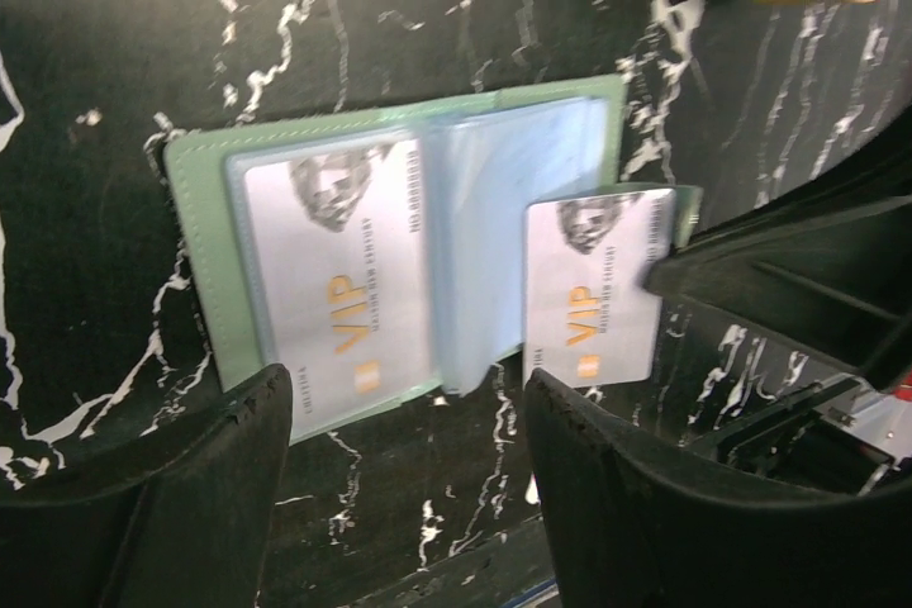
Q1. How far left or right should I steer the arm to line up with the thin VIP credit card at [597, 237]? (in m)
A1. 0.070 meters to the right.

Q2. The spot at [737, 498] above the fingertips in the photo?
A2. No.

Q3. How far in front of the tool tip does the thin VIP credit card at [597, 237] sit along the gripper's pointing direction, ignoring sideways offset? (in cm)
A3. 6.7 centimeters.

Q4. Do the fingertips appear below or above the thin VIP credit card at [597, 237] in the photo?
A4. Below.

